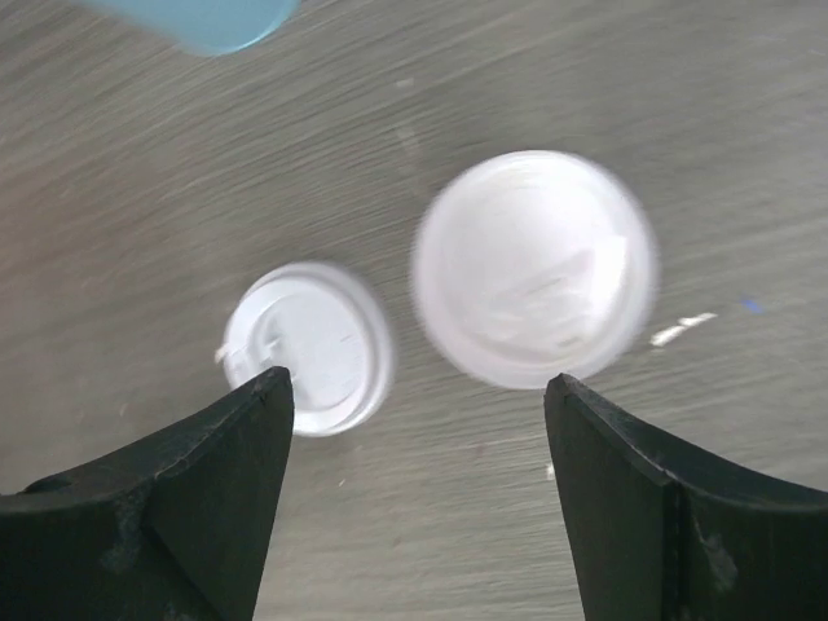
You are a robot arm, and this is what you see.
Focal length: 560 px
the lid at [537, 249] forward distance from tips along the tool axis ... 8 centimeters
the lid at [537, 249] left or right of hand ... right
